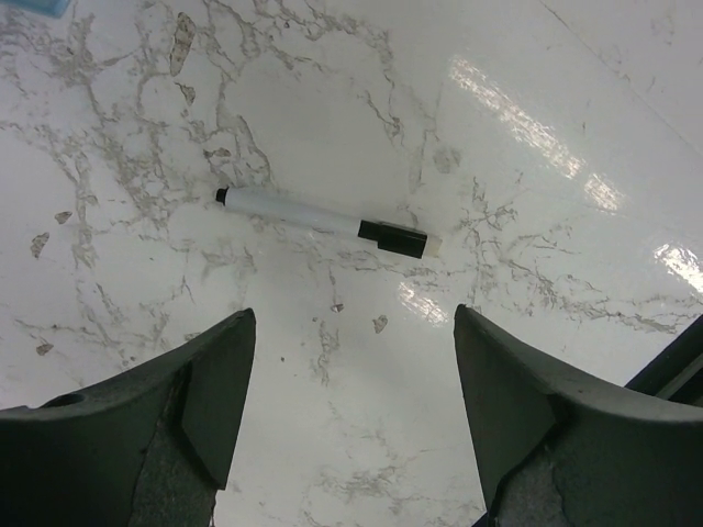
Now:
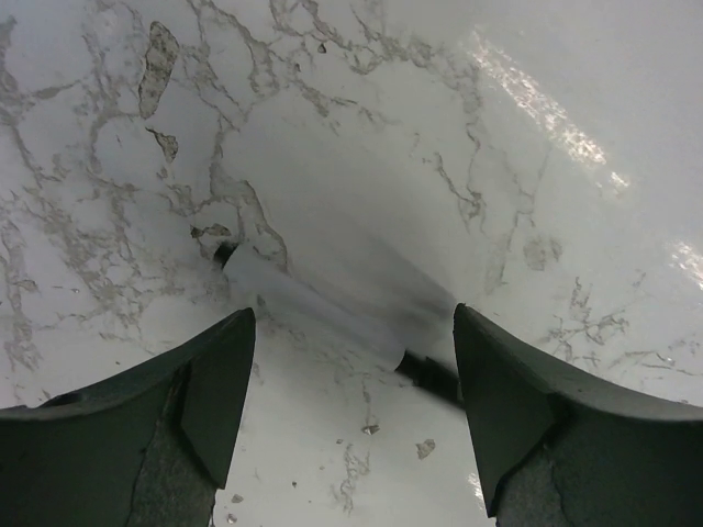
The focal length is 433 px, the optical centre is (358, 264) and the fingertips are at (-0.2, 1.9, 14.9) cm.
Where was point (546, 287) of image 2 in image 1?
[453, 185]
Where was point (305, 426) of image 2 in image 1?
[289, 307]
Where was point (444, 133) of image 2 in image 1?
[369, 77]
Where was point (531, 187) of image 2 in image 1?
[432, 112]
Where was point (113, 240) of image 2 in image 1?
[151, 163]
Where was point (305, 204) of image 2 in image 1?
[281, 131]
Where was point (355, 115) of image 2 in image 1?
[310, 68]
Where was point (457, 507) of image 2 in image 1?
[406, 378]
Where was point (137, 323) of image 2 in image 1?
[166, 226]
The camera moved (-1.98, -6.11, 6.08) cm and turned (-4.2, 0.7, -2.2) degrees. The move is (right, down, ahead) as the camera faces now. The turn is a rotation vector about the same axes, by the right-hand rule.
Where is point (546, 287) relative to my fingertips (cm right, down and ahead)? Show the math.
Match in image 1: (453, 185)
Lens distortion: small
With the camera's turn undone = (453, 185) rotated by (4.2, -0.7, 2.2) degrees = (453, 156)
Shift in y = 156 - 287 = -131 px
Pixels from centre = 156 - 264 = -108 px
Depth = (focal length * move down - pixels from centre * move ahead) / shift = (433 * (-6.11) - (-108) * 6.08) / (-131) = (-2645.63 - (-656.64)) / (-131) = -1988.99 / (-131) = 15.2 cm
Right of the camera = (x - centre x) * depth / focal length = (546 - 358) * 15.2 / 433 = 6.6 cm
Down from the camera = (y - centre y) * depth / focal length = (287 - 264) * 15.2 / 433 = 0.8 cm
Offset = (right, down, depth) - fingertips = (6.6, 0.8, 15.2) - (-0.2, 1.9, 14.9) = (6.8, -1.1, 0.3) cm
If I closed now, would that point be between the fingertips? no
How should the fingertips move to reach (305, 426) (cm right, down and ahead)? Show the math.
Match in image 1: (289, 307)
Lens distortion: small
With the camera's turn undone = (289, 307) rotated by (4.2, -0.7, 2.2) degrees = (283, 272)
Shift in y = 272 - 426 = -154 px
Pixels from centre = 272 - 264 = 8 px
Depth = (focal length * move down - pixels from centre * move ahead) / shift = (433 * (-6.11) - 8 * 6.08) / (-154) = (-2645.63 - 48.64) / (-154) = -2694.27 / (-154) = 17.5 cm
Right of the camera = (x - centre x) * depth / focal length = (305 - 358) * 17.5 / 433 = -2.1 cm
Down from the camera = (y - centre y) * depth / focal length = (426 - 264) * 17.5 / 433 = 6.5 cm
Offset = (right, down, depth) - fingertips = (-2.1, 6.5, 17.5) - (-0.2, 1.9, 14.9) = (-1.9, 4.6, 2.6) cm
If I closed now, would that point be between the fingertips? no
